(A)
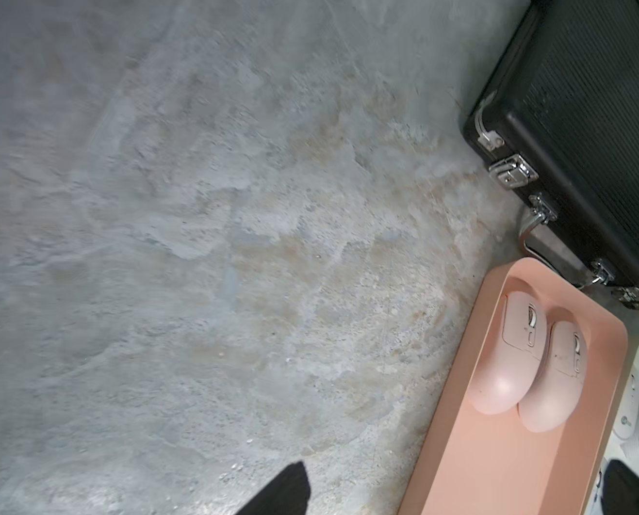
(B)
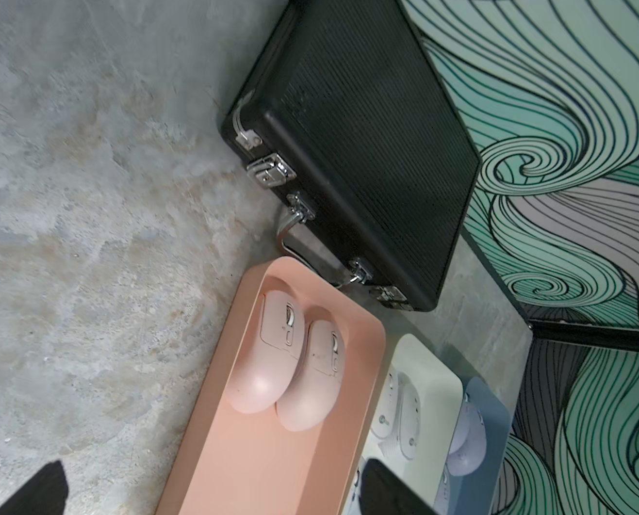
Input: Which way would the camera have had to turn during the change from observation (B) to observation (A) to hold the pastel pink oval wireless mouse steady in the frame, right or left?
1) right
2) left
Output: 1
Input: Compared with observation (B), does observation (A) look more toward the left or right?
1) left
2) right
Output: 1
